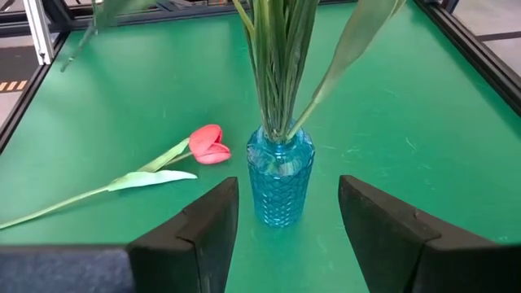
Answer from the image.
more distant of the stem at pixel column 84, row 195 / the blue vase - the stem
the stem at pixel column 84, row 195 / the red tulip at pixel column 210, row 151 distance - 164 millimeters
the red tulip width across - 38 millimeters
